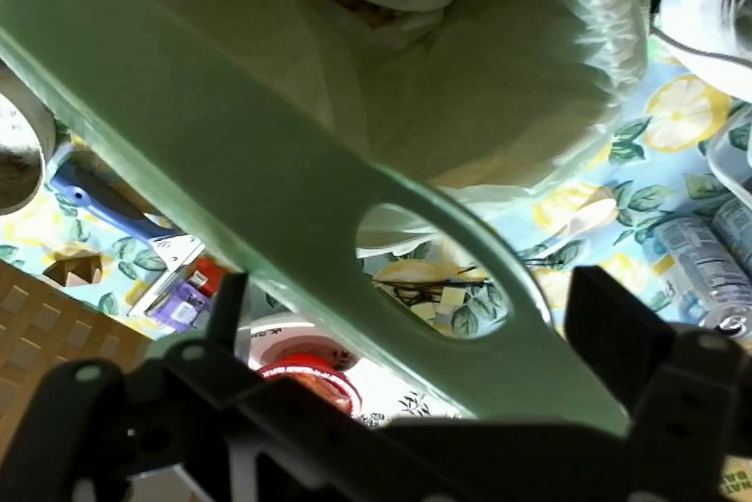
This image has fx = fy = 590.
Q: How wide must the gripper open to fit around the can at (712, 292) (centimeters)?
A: 6.1 centimetres
